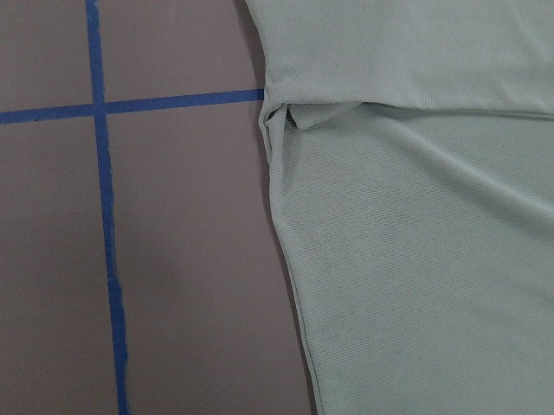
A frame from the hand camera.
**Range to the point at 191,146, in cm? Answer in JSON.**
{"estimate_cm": 32.5}

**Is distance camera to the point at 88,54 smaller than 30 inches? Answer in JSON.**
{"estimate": true}

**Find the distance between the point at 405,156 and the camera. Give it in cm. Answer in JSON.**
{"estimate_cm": 34.2}

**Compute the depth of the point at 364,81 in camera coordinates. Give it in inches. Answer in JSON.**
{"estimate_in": 13.5}

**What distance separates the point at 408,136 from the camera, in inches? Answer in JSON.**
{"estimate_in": 13.6}

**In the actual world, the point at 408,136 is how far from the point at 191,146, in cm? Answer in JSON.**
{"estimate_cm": 18.2}

